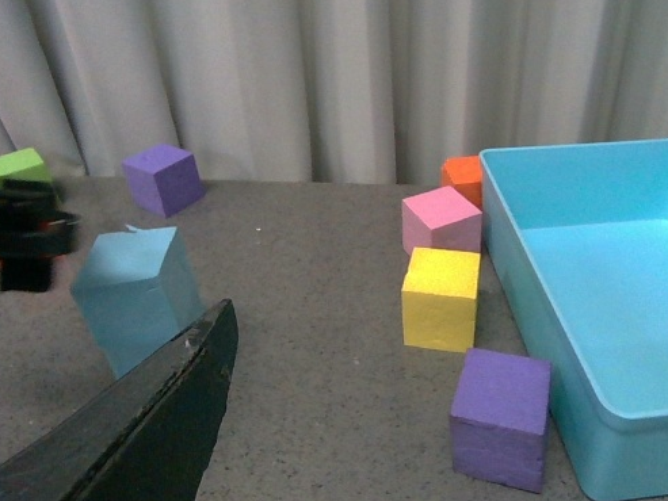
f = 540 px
width of the purple cube located at 163,179, in metres? No need to be exact. Digits only.

0.08

Depth-wise, which is further back, the block located at 500,404 or the turquoise bin?

turquoise bin

Does a 0.1 metres opening suffice to grasp the block located at 500,404 across its width? Write 1 for yes and 0 for no.

1

